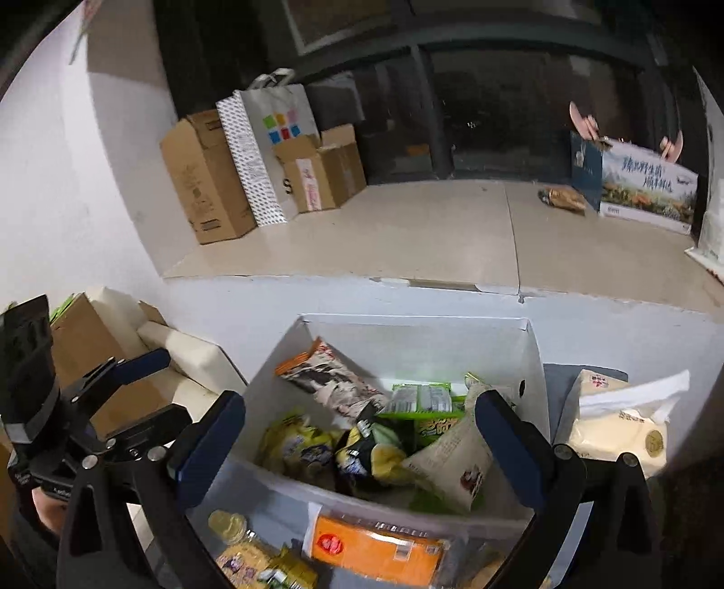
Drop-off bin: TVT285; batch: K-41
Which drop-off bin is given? The drop-off bin is TVT285.
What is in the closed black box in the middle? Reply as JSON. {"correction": "The box in the middle is white and open, not black and closed.", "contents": "several packets and bags"}
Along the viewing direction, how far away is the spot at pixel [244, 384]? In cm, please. 89.0 centimetres
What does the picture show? A gripper's dark jaws reach toward an open white box of packaged goods below a window ledge holding boxes and a shopping bag.
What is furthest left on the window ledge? A brown cardboard box.
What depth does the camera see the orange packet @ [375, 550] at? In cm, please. 18.4 centimetres
